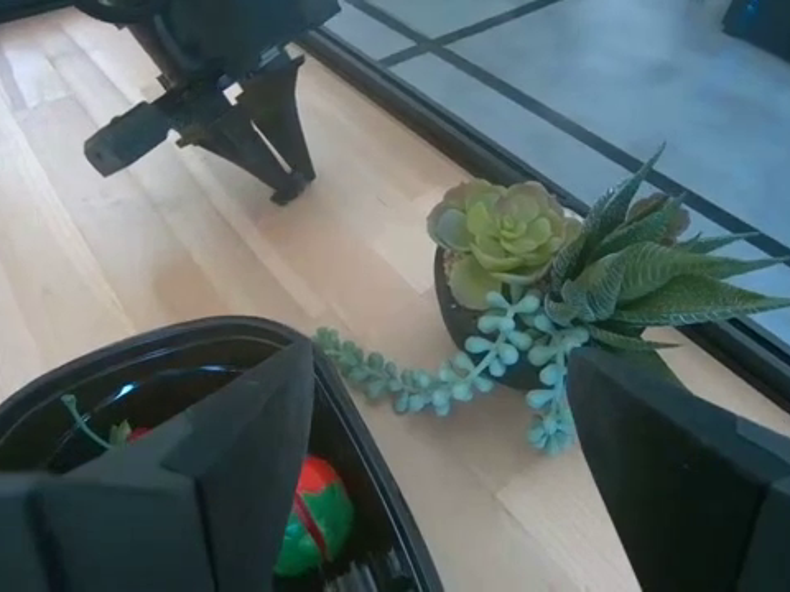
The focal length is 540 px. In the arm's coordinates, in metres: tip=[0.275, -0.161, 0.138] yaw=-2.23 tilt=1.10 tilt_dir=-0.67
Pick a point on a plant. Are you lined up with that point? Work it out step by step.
Plant: pixel (501, 227)
Spot straight below the gripper: (417, 547)
Error right in the image ~ 0.040 m
Error up in the image ~ 0.123 m
Image right, in the arm's axes = (cos(yaw), sin(yaw)) = (cos(-2.23), sin(-2.23)) = (-0.612, -0.790)
Image up, in the arm's axes = (-sin(yaw), cos(yaw)) = (0.790, -0.612)
Move = error right * image right + error up * image up = 0.040 * (-0.612, -0.790) + 0.123 * (0.790, -0.612) = (0.073, -0.107) m
Target = tip + move = (0.275, -0.161) + (0.073, -0.107) = (0.348, -0.268) m
Distance to move = sqrt(0.073**2 + (-0.107)**2) = 0.130 m
Lined up (within 0.02 m)? 0.130 >= 0.02, so no
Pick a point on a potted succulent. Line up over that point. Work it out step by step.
Potted succulent: pixel (557, 285)
Spot straight below the gripper: (417, 547)
Error right in the image ~ 0.058 m
Error up in the image ~ 0.090 m
Image right, in the arm's axes = (cos(yaw), sin(yaw)) = (cos(-2.23), sin(-2.23)) = (-0.612, -0.790)
Image up, in the arm's axes = (-sin(yaw), cos(yaw)) = (0.790, -0.612)
Move = error right * image right + error up * image up = 0.058 * (-0.612, -0.790) + 0.090 * (0.790, -0.612) = (0.036, -0.101) m
Target = tip + move = (0.275, -0.161) + (0.036, -0.101) = (0.311, -0.262) m
Distance to move = sqrt(0.036**2 + (-0.101)**2) = 0.107 m
Lined up before the move (within 0.02 m)? 0.107 >= 0.02, so no
